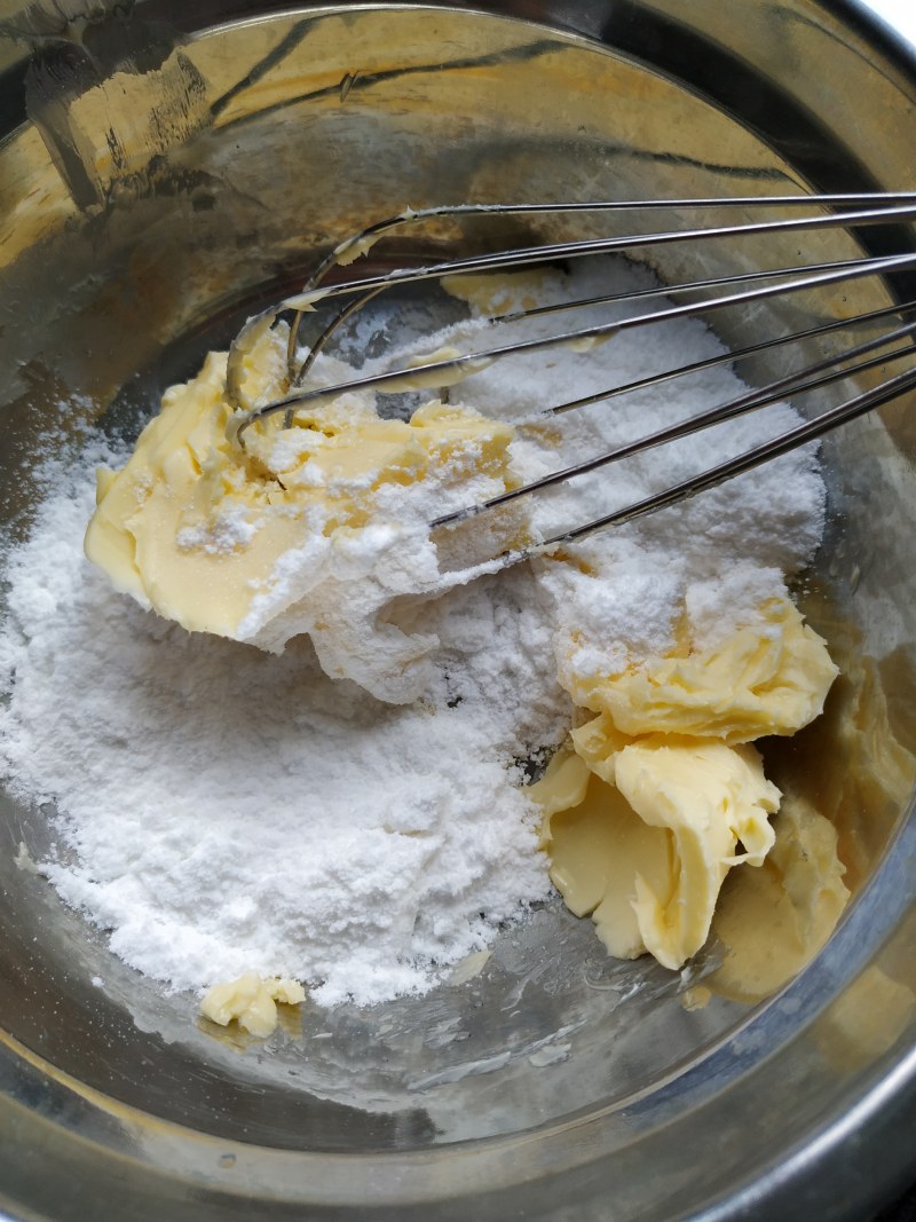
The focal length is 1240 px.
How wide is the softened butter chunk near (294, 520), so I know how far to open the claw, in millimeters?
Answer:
87 millimeters
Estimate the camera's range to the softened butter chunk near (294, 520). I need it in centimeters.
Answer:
It's 26.1 centimeters away.
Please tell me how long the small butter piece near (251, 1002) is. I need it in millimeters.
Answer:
Looks like 22 millimeters.
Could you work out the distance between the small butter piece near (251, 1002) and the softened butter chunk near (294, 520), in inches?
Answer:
Estimated: 4.0 inches.
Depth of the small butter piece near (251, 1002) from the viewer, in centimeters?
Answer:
Maybe 26.2 centimeters.
